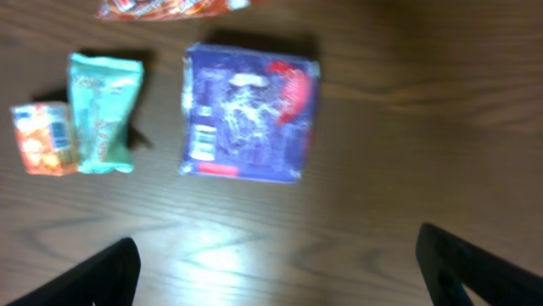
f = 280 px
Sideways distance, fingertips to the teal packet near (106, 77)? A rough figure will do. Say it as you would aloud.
Left sixteen centimetres.
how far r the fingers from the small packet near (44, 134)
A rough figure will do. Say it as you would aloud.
Twenty-nine centimetres.
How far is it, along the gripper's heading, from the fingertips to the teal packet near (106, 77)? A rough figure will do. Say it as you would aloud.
Twenty-one centimetres.
